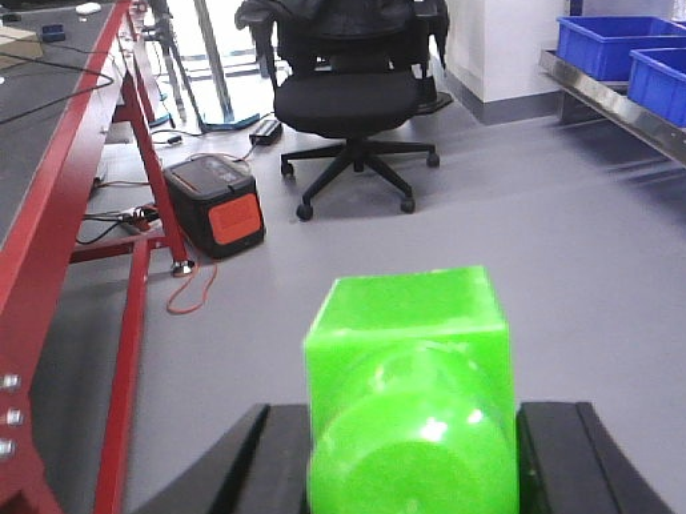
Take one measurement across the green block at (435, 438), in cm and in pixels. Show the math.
Actual size: about 2.9 cm
Edges: (311, 443), (516, 435)
Size in the image = sqrt((516 - 311)^2 + (443 - 435)^2) = 205 px
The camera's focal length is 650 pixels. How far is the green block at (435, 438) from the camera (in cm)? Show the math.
Distance from the camera = focal length * actual size / size in the image = 650 * 2.9 / 205 = 9.2 cm
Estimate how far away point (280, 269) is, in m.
2.195
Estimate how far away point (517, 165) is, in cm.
269.0
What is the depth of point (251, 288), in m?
2.118
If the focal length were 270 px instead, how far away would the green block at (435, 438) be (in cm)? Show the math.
Distance from the camera = focal length * actual size / size in the image = 270 * 2.9 / 205 = 3.8 cm
